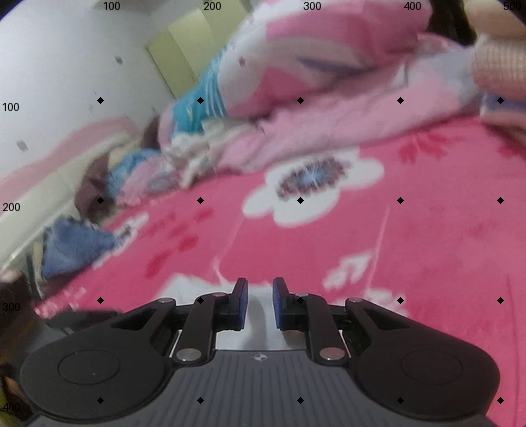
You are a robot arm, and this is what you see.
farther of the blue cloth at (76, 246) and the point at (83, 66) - the point at (83, 66)
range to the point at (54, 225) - 64 centimeters
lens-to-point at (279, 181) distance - 45 centimeters
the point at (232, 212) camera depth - 43 centimeters
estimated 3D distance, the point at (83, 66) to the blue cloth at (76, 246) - 159 centimeters
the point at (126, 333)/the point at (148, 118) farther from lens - the point at (148, 118)
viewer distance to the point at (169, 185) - 81 centimeters
